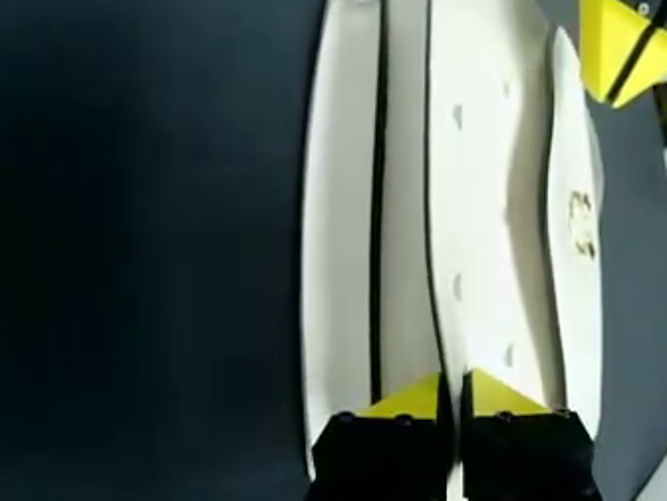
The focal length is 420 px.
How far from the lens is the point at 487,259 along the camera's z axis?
0.397 feet

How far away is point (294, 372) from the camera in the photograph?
14.1 centimetres

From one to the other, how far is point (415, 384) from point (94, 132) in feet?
0.373

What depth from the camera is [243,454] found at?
12.7cm

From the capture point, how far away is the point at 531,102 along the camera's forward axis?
0.463 ft

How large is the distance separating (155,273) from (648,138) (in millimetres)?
573

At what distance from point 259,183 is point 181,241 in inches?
1.30

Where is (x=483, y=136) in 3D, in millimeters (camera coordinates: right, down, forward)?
(47, -36, 124)

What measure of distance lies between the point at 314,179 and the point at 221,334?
0.061m

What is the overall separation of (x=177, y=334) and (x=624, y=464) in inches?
16.56

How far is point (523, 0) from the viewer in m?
0.146

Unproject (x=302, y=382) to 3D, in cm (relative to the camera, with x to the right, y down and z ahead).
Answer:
(-1.2, 4.5, 14.0)

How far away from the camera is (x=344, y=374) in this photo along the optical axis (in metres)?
0.145

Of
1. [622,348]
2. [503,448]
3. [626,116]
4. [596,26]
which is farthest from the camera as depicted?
[626,116]

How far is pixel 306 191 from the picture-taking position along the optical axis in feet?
0.479

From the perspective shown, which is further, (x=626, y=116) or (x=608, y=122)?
(x=626, y=116)

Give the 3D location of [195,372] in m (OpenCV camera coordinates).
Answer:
(-0.044, 0.037, 0.122)

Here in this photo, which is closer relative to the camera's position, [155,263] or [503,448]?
[503,448]

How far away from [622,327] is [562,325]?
0.856 feet

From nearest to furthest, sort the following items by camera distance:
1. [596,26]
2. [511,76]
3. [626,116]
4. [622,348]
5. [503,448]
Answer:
1. [503,448]
2. [596,26]
3. [511,76]
4. [622,348]
5. [626,116]

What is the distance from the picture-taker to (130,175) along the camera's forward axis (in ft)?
0.378

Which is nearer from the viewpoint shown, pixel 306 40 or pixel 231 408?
pixel 231 408

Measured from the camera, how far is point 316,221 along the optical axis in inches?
5.76
